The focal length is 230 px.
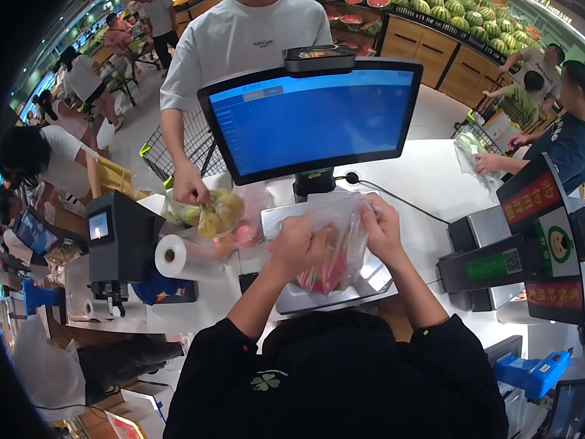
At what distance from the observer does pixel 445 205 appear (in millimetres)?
742

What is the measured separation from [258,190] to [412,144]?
694 millimetres

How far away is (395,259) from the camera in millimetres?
319

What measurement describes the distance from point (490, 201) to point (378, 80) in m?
0.830

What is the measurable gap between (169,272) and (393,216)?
1.742 ft

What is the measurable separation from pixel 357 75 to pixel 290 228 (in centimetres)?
29.8

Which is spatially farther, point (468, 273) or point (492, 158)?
point (492, 158)

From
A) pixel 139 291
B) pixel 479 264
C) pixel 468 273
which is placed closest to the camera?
pixel 479 264

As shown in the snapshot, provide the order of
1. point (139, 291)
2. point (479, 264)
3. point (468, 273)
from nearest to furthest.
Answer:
1. point (479, 264)
2. point (468, 273)
3. point (139, 291)

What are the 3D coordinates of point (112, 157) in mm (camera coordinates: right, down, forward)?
(-1482, -496, 1331)

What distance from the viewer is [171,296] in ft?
2.150

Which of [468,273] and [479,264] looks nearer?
[479,264]

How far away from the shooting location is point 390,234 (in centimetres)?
30.5

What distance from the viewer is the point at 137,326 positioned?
64.8 centimetres

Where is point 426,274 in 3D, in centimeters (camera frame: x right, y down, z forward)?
(46.2, 19.2, 66.7)

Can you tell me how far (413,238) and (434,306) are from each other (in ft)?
1.485

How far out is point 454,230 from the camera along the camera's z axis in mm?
691

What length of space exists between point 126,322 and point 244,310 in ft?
2.341

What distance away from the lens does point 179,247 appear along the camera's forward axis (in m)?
0.532

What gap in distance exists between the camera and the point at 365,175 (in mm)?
806

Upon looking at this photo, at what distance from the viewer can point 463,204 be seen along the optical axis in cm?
73.4

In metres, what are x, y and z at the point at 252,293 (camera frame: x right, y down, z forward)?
(-0.067, 0.119, 0.350)
